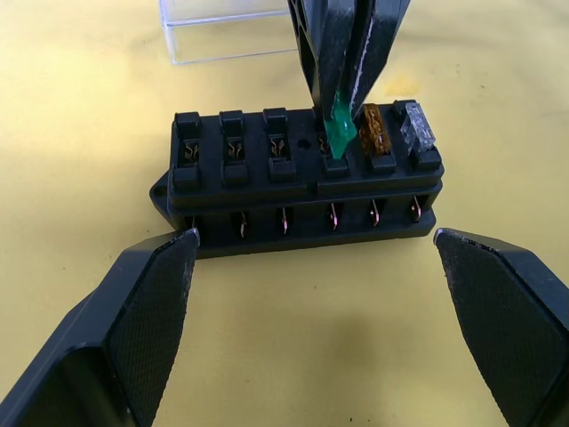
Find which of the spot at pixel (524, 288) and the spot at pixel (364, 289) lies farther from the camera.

The spot at pixel (364, 289)

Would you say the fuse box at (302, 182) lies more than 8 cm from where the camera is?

Yes

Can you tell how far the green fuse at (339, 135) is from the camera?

About 11.8 cm

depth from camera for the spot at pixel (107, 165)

About 15.9 cm

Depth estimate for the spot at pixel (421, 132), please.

About 12.9 cm

